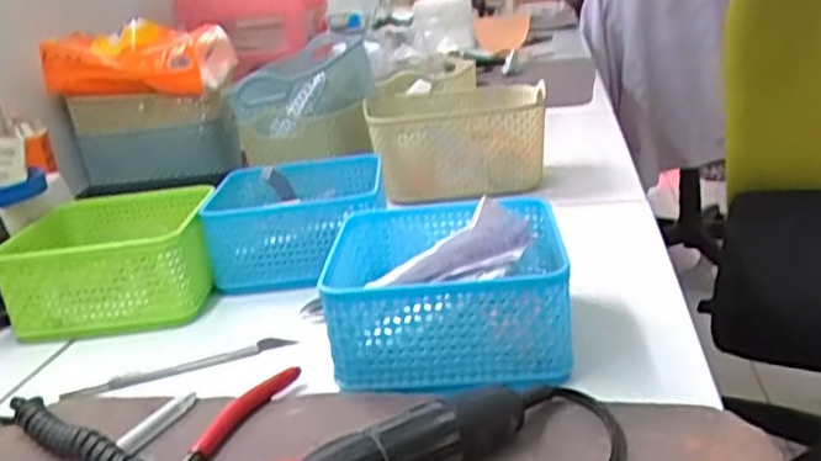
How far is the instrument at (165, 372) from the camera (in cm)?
46.5
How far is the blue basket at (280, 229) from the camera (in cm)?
60.6
